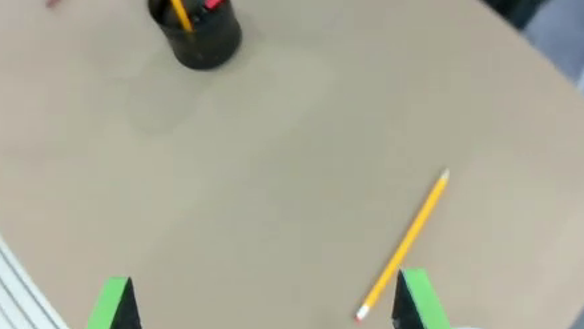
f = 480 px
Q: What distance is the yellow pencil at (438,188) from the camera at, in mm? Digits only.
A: 473
